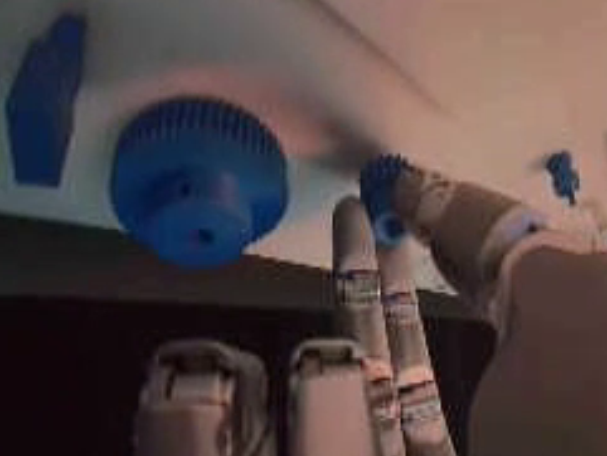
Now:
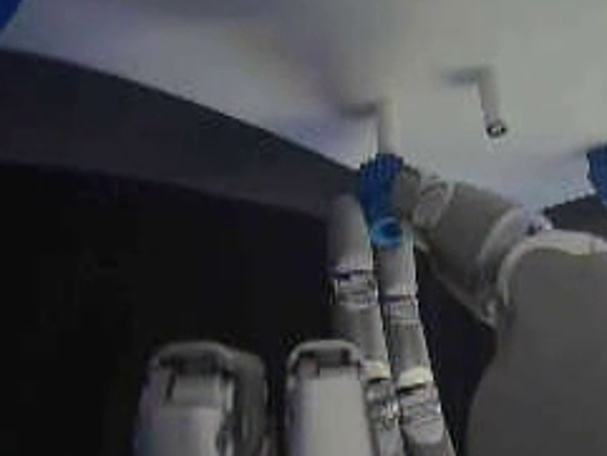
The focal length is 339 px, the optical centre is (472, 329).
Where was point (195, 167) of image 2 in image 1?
[310, 299]
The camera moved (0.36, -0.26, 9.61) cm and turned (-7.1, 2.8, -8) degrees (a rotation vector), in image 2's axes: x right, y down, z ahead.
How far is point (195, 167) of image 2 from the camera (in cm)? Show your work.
In image 1: (310, 299)
Lens distortion: too large to triangulate
Depth ≈ 11.1 cm
